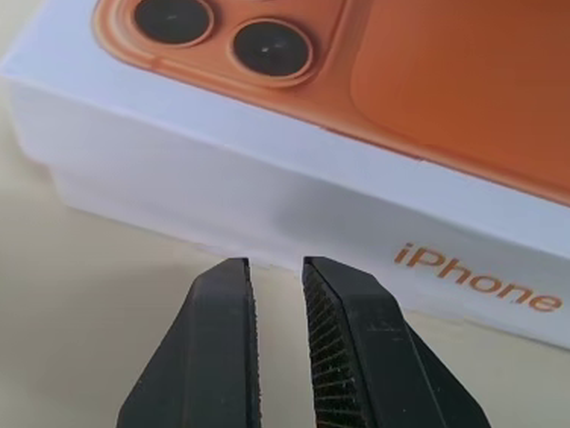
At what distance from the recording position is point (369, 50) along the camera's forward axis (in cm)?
11.3

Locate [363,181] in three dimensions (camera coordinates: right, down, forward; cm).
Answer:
(1.2, -0.5, 9.8)

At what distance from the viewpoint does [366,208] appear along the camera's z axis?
0.101 metres

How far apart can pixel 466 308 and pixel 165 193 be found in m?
0.064

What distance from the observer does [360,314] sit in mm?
74

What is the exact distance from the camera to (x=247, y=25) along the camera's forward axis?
0.110 meters

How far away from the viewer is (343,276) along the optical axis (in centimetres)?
8.5

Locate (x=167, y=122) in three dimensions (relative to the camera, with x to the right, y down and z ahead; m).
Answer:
(-0.019, -0.015, 0.096)

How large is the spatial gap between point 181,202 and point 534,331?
0.076 m

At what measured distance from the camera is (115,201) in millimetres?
119

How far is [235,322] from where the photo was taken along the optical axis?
0.238 ft

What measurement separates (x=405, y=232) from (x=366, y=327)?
0.036 meters

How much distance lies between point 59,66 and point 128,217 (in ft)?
0.117

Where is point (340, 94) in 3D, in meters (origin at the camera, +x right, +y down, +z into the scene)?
(0.009, -0.021, 0.106)

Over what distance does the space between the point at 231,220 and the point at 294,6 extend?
0.043 m

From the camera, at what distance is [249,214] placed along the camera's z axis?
0.114m

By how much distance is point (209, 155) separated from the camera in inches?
3.92
